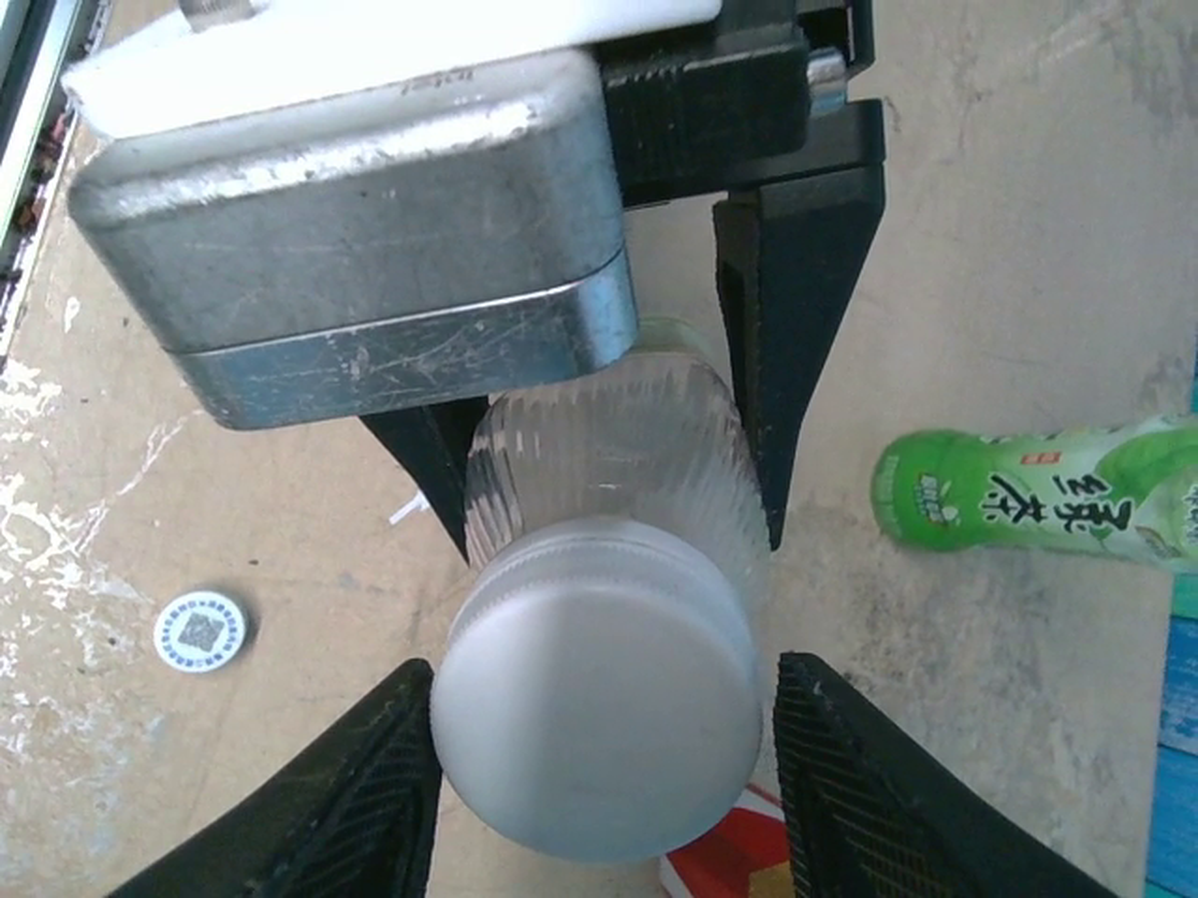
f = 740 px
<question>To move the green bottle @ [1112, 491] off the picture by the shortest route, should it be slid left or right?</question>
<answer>Right.</answer>
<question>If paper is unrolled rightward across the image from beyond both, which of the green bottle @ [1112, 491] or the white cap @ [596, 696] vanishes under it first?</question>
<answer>The white cap.</answer>
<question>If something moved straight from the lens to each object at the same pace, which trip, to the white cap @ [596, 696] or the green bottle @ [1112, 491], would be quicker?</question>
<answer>The white cap.</answer>
